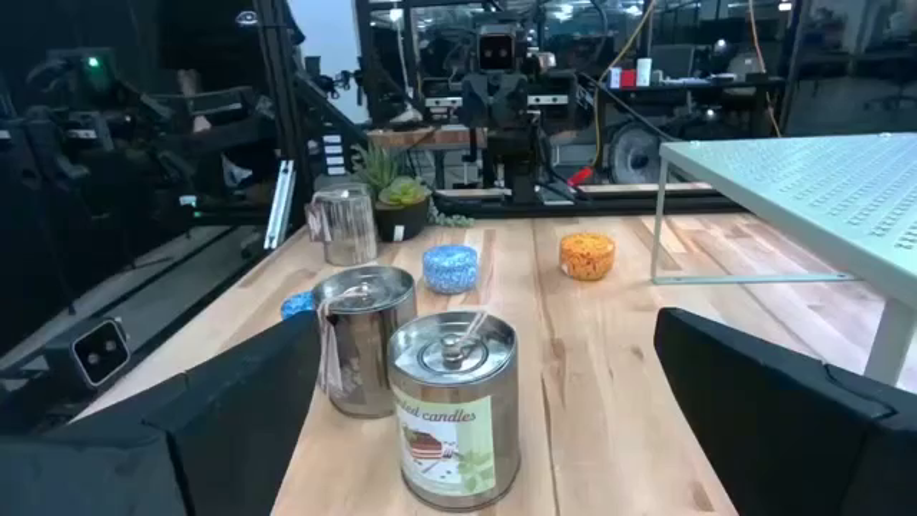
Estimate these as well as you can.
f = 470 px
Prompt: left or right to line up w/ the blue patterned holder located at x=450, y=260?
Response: left

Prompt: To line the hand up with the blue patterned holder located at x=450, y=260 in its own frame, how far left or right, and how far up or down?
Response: 18 mm to the left, 126 mm down

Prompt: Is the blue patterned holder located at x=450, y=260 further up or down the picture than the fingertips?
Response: up

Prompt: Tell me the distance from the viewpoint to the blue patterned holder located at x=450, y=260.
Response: 506 mm

